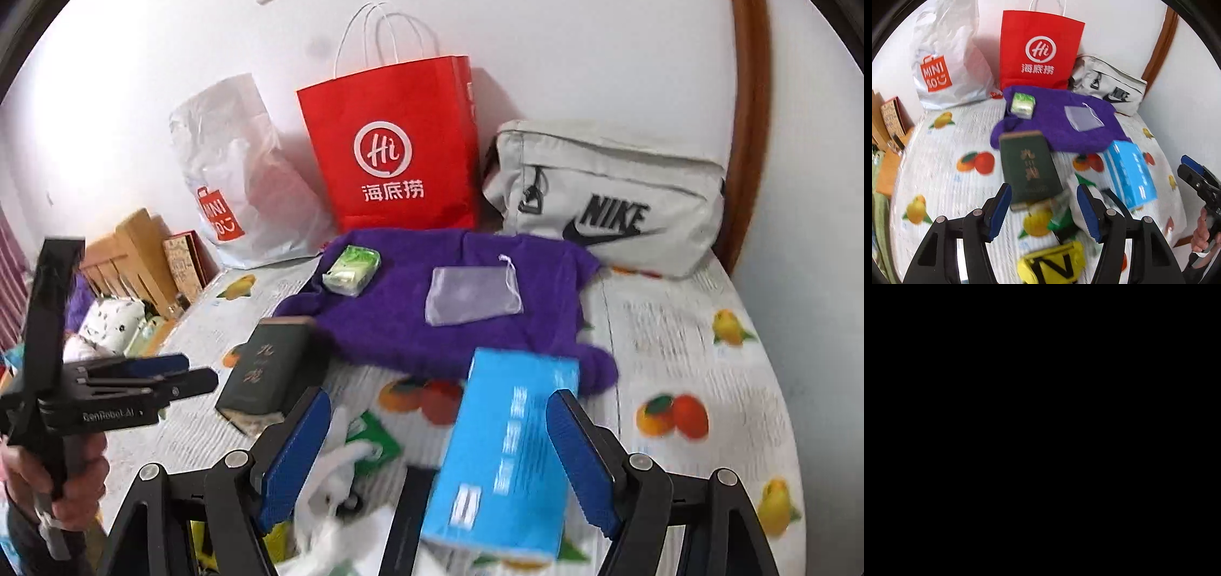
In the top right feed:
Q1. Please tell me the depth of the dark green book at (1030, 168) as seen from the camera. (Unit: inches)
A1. approx. 7.6 in

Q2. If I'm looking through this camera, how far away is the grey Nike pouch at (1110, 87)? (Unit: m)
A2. approx. 0.391 m

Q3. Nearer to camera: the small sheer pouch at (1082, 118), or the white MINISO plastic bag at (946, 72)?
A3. the white MINISO plastic bag

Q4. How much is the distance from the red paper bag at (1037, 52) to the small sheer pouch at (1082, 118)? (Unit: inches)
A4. approx. 9.0 in

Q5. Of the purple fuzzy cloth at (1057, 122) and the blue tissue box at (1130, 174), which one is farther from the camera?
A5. the purple fuzzy cloth

